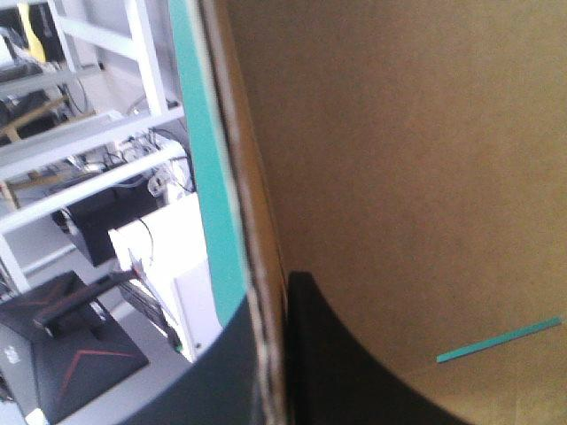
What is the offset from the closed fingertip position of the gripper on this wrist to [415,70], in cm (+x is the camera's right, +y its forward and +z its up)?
(4.7, 3.6, 7.4)

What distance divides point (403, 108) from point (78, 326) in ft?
4.856

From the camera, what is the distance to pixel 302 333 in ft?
0.282

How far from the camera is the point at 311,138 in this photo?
0.154 metres

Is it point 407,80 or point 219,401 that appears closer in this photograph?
point 219,401

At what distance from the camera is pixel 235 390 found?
67mm

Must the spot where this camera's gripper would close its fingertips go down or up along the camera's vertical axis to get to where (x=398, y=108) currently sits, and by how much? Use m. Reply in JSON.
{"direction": "up", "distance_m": 0.061}

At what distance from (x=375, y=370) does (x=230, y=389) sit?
0.024 meters

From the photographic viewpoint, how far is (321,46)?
0.150 m

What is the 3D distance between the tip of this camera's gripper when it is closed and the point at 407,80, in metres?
0.091

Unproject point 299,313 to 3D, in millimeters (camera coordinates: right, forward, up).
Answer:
(4, 93, -26)

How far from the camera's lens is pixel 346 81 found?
153 millimetres

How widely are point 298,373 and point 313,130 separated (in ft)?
0.295

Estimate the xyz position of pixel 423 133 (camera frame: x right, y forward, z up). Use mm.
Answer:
(52, 160, 21)

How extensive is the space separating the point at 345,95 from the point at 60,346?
1.465 m

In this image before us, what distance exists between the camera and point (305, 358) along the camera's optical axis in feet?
0.253

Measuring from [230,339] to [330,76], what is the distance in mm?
100

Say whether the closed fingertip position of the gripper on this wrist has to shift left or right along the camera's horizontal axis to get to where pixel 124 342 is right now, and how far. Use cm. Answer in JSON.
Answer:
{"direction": "left", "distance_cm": 47.7}

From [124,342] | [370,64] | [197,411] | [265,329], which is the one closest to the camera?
[197,411]

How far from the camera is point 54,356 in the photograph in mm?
1319

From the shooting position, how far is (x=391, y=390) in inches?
2.62

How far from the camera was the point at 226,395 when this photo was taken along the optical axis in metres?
0.065

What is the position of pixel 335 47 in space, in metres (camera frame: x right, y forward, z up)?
(0.019, 0.151, 0.049)

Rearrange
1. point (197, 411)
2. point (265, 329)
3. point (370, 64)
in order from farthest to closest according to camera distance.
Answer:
point (370, 64) > point (265, 329) > point (197, 411)

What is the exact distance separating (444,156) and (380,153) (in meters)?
0.024

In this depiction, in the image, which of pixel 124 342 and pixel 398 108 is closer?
pixel 398 108

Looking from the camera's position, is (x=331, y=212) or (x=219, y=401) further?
(x=331, y=212)
